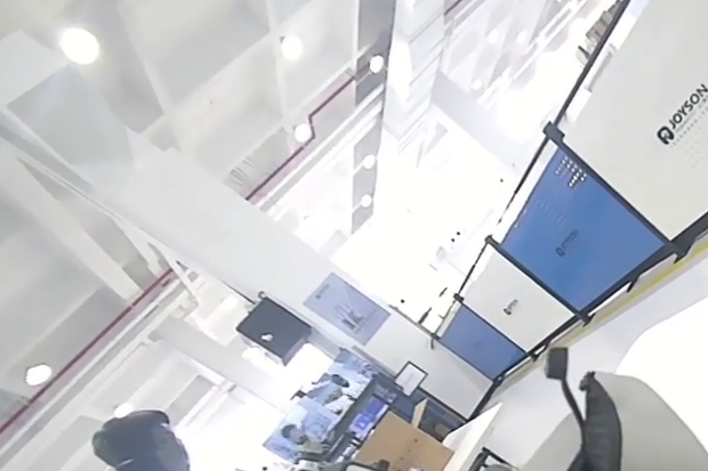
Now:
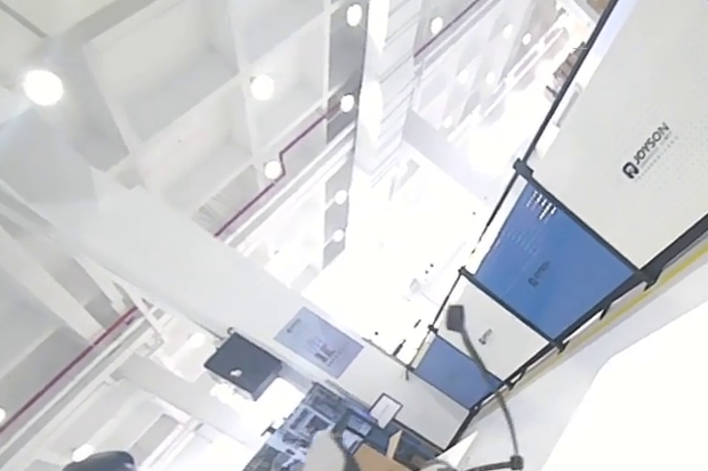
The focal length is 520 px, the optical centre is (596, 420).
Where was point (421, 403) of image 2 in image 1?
[446, 372]
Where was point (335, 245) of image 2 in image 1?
[363, 211]
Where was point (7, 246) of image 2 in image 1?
[48, 207]
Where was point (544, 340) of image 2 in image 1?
[569, 312]
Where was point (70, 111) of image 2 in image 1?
[106, 70]
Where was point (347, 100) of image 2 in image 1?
[376, 61]
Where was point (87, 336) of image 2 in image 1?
[126, 297]
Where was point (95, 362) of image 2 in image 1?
[133, 322]
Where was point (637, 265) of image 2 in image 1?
[668, 236]
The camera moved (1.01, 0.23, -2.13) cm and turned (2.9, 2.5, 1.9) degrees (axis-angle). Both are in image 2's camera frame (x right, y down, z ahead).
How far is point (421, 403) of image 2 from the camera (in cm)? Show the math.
Match in image 1: (446, 372)
Lens distortion: small
Corrected for the turn = (446, 372) rotated by (-2.9, -2.5, -1.9) degrees = (421, 403)
Disparity in x = 421 - 421 = 0 px, too small to triangulate
Depth by eye ≈ 451.0 cm
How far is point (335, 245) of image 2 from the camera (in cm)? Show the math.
Match in image 1: (363, 211)
Lens distortion: small
Corrected for the turn = (363, 211) rotated by (-2.9, -2.5, -1.9) degrees = (333, 245)
Disparity in x = 333 - 335 = -2 px, too small to triangulate
Depth by eye ≈ 605.7 cm
